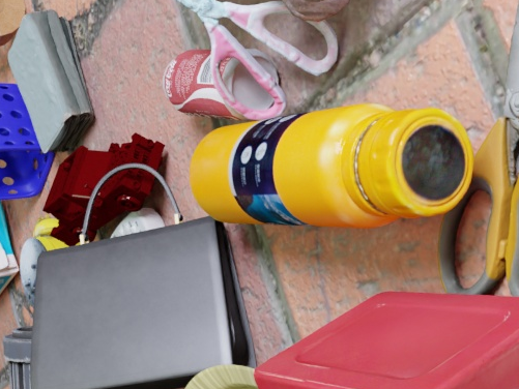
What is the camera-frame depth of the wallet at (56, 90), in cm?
101.1
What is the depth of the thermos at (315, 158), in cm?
62.7
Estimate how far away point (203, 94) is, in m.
0.72
